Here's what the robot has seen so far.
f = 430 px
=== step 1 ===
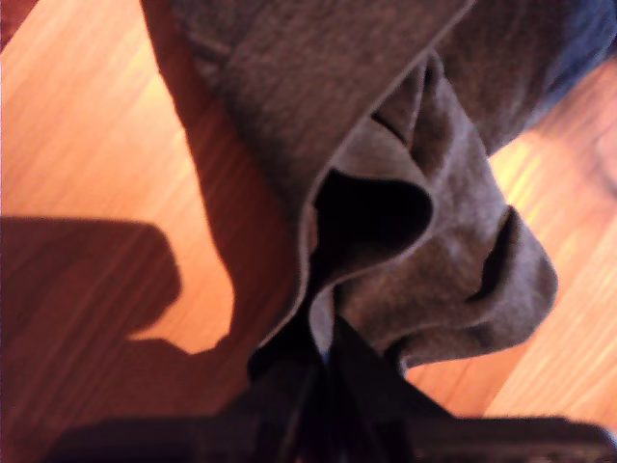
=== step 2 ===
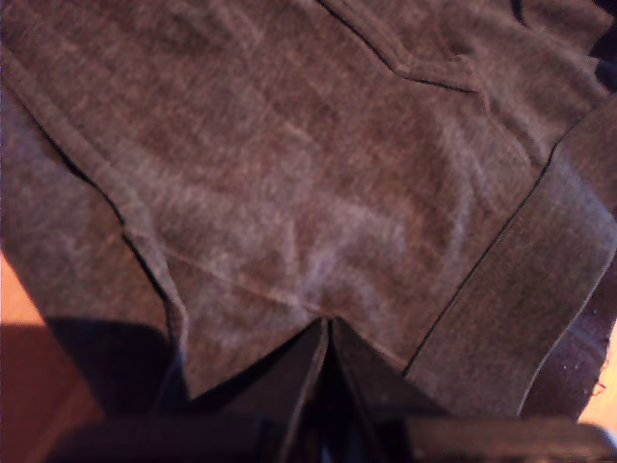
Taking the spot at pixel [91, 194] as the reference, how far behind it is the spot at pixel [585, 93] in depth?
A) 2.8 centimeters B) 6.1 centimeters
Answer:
B) 6.1 centimeters
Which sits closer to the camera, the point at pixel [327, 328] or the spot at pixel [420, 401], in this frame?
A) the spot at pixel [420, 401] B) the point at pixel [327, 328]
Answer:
A) the spot at pixel [420, 401]
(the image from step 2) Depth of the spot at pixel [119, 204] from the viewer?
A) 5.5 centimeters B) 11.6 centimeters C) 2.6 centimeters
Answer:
B) 11.6 centimeters
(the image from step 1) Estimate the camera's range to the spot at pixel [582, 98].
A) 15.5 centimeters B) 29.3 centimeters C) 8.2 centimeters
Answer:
A) 15.5 centimeters
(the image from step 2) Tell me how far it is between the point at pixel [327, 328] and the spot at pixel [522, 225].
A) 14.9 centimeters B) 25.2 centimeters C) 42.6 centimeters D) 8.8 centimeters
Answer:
D) 8.8 centimeters
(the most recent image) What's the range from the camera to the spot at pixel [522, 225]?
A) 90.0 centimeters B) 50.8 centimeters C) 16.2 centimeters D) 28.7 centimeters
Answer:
C) 16.2 centimeters
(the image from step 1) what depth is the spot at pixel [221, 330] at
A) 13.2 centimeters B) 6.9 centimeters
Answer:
A) 13.2 centimeters
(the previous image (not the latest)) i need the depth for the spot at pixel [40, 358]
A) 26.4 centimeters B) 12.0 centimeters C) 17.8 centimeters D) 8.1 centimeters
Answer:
B) 12.0 centimeters
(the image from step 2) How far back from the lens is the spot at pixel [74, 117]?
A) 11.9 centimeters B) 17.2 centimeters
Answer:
A) 11.9 centimeters
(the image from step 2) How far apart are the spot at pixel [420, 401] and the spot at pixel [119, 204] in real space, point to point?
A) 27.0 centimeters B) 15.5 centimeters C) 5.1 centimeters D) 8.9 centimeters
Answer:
D) 8.9 centimeters
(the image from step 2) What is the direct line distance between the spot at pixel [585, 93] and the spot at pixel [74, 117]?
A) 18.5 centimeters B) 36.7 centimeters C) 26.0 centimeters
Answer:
A) 18.5 centimeters
